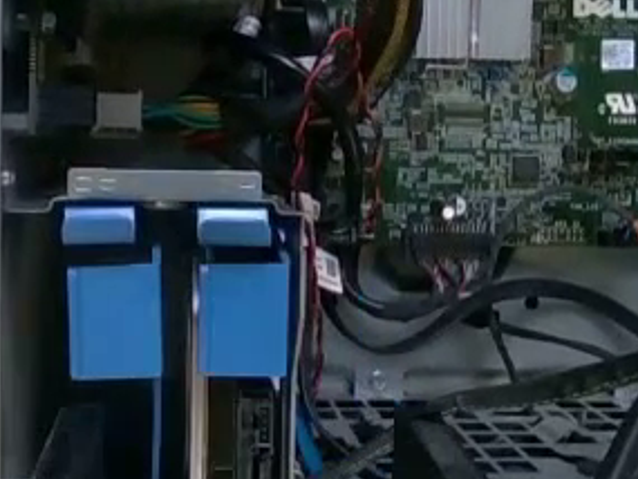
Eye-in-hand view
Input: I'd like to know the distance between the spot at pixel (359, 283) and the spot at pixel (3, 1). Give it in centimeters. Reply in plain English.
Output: They're about 20.5 cm apart.
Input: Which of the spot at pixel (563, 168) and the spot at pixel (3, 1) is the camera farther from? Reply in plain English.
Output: The spot at pixel (563, 168) is more distant.
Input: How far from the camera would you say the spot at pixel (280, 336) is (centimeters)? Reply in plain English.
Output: Its depth is about 20.5 cm.
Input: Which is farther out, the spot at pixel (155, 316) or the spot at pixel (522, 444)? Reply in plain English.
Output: The spot at pixel (522, 444) is farther.
